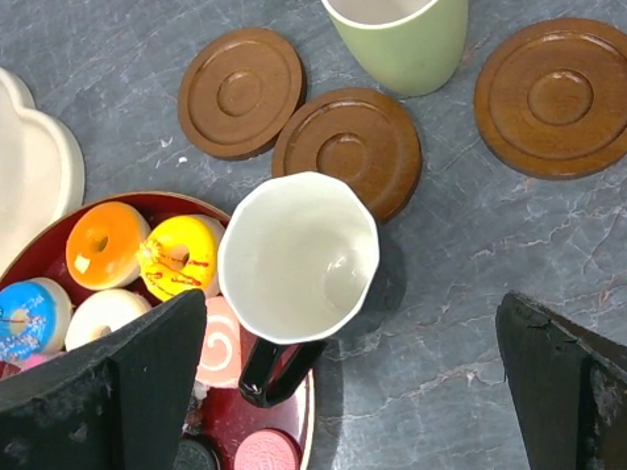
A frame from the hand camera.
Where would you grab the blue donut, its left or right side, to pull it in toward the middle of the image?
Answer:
Right.
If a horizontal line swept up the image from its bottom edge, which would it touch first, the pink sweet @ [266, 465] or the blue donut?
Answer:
The pink sweet.
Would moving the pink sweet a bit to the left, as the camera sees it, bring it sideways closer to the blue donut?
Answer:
Yes.
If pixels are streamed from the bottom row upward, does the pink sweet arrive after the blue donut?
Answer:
No.
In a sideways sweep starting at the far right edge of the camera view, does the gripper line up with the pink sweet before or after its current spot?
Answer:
After.
